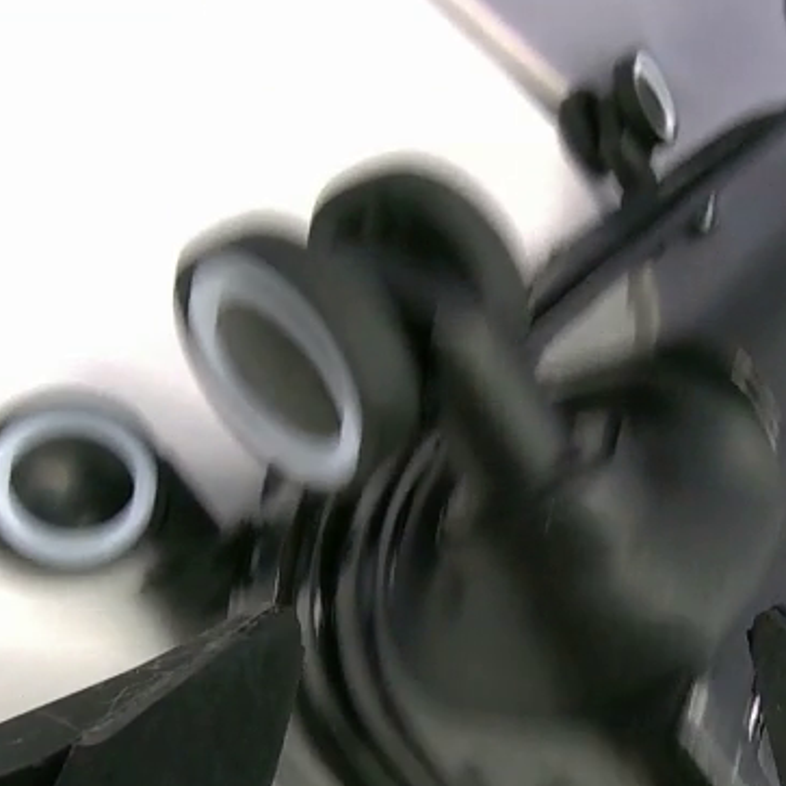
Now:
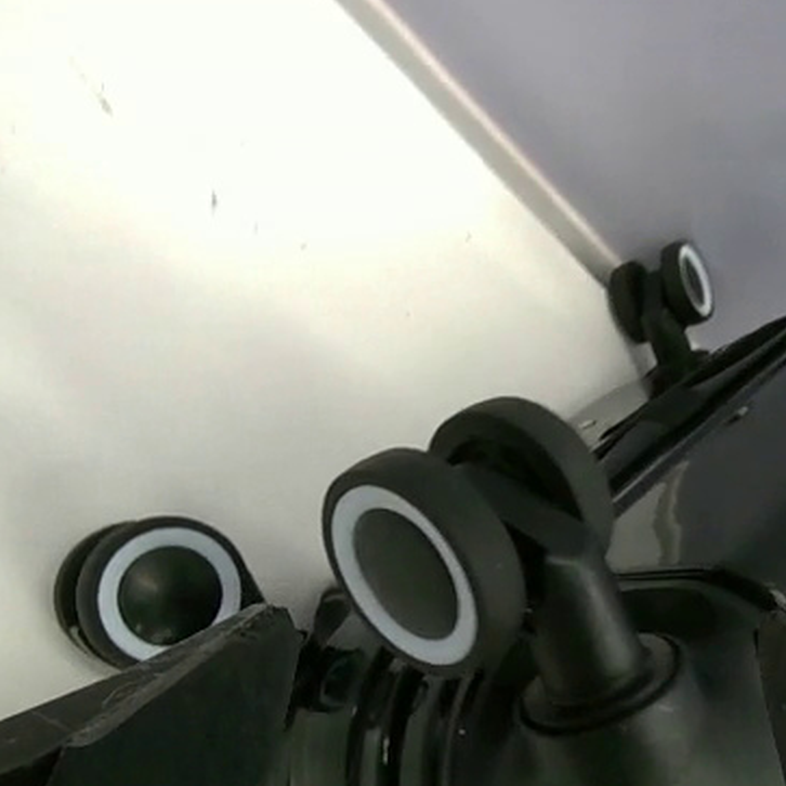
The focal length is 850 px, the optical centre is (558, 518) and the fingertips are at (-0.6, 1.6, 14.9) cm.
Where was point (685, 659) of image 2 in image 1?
[624, 448]
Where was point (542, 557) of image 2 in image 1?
[429, 330]
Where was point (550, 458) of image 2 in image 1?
[433, 220]
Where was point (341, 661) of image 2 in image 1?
[273, 532]
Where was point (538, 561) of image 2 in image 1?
[426, 336]
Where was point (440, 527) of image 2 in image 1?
[309, 305]
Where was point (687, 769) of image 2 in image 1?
[631, 565]
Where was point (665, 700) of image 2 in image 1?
[600, 492]
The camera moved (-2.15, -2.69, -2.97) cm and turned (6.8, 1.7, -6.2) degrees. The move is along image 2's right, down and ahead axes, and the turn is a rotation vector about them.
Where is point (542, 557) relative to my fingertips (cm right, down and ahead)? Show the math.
Match in image 1: (429, 330)
Lens distortion: small
Corrected for the turn = (429, 330) rotated by (-6.8, -1.7, 6.2) degrees = (421, 419)
Parallax in y = 419 - 557 = -138 px
Pixels from centre = 419 - 518 = -99 px
Depth = (focal length * move down - pixels from centre * move ahead) / parallax = (850 * (-2.69) - (-99) * (-2.97)) / (-138) = (-2286.5 - 294.03) / (-138) = -2580.53 / (-138) = 18.7 cm
Right of the camera = (x - centre x) * depth / focal length = (542 - 558) * 18.7 / 850 = -0.4 cm
Down from the camera = (y - centre y) * depth / focal length = (557 - 518) * 18.7 / 850 = 0.9 cm
From the fingertips = (right, down, depth) - fingertips = (-0.4, 0.9, 18.7) - (-0.6, 1.6, 14.9) = (0.2, -0.7, 3.8) cm
Is that point where the fingertips would close? no
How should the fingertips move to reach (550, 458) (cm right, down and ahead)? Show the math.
Match in image 1: (433, 220)
Lens distortion: small
Corrected for the turn = (433, 220) rotated by (-6.8, -1.7, 6.2) degrees = (439, 316)
Parallax in y = 316 - 458 = -142 px
Pixels from centre = 316 - 518 = -202 px
Depth = (focal length * move down - pixels from centre * move ahead) / parallax = (850 * (-2.69) - (-202) * (-2.97)) / (-142) = (-2286.5 - 599.94) / (-142) = -2886.44 / (-142) = 20.3 cm
Right of the camera = (x - centre x) * depth / focal length = (550 - 558) * 20.3 / 850 = -0.2 cm
Down from the camera = (y - centre y) * depth / focal length = (458 - 518) * 20.3 / 850 = -1.4 cm
From the fingertips = (right, down, depth) - fingertips = (-0.2, -1.4, 20.3) - (-0.6, 1.6, 14.9) = (0.4, -3.0, 5.4) cm
Is that point where the fingertips would close? no
